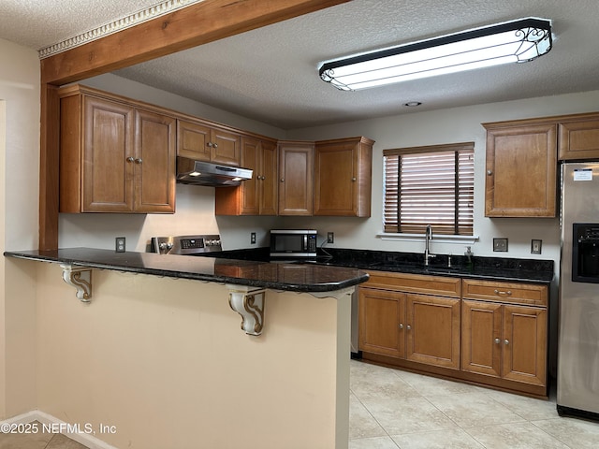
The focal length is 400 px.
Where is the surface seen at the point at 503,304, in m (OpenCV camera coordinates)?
(1.61, 0.63, 3.16)

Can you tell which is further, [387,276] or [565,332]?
[387,276]

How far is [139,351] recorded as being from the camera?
2143 mm

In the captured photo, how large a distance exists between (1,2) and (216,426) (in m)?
2.35

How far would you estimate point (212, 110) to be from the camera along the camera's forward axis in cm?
395

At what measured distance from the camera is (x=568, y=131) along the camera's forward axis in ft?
10.2

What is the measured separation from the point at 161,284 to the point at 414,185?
9.60 ft

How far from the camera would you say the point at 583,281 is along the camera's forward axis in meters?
2.74

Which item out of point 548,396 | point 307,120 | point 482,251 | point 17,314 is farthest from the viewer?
point 307,120

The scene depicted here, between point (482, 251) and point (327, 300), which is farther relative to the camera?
point (482, 251)

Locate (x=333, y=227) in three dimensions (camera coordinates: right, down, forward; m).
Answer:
(0.40, 0.04, 4.67)

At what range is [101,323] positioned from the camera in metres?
2.32

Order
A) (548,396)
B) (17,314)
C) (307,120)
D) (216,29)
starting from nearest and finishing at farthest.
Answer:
1. (216,29)
2. (17,314)
3. (548,396)
4. (307,120)

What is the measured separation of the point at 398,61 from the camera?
256cm

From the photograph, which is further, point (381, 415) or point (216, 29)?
point (381, 415)

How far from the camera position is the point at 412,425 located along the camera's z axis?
2.68 metres

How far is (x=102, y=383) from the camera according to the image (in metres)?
2.32

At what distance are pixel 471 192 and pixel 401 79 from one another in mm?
1570

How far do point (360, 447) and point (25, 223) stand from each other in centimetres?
252

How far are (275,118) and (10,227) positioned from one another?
8.88 ft

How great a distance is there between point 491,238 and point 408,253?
80 cm

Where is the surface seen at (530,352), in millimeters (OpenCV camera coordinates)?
(1760, 975, 3059)

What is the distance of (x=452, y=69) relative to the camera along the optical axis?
8.54ft
